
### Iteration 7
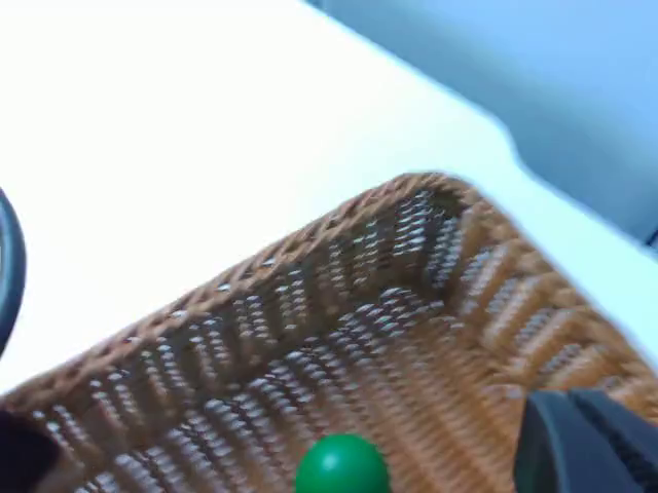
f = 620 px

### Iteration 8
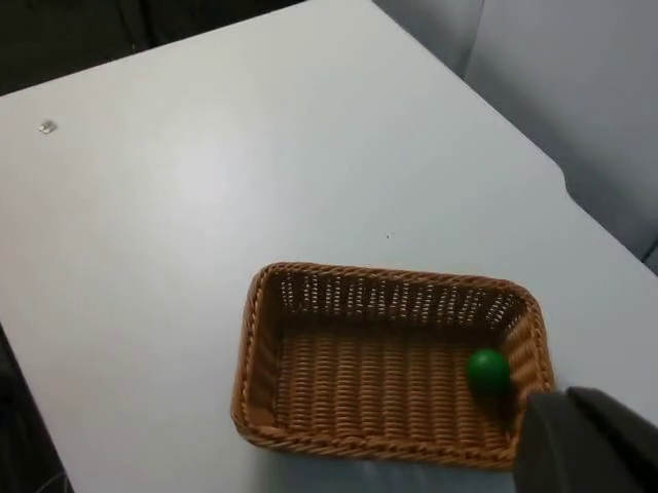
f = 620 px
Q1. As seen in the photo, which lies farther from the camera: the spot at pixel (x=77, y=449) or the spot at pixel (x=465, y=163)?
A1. spot at pixel (x=465, y=163)

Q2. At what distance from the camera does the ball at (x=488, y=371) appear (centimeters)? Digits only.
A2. 62.2

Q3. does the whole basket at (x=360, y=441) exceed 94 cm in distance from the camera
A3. No.

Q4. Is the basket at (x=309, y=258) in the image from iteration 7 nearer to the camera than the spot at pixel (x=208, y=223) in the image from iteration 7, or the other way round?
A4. basket at (x=309, y=258) in the image from iteration 7

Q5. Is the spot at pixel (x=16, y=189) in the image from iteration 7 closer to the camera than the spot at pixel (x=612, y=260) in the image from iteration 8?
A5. Yes.

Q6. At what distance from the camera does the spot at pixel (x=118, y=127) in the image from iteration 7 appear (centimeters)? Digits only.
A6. 48.2

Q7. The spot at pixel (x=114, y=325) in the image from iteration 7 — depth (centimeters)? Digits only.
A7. 40.4

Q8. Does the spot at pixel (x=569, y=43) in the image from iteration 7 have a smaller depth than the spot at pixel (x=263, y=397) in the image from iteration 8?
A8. Yes.

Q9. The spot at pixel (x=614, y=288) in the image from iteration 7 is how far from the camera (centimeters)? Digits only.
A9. 43.6

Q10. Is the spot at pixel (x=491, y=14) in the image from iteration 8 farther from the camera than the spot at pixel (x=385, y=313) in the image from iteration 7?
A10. Yes.

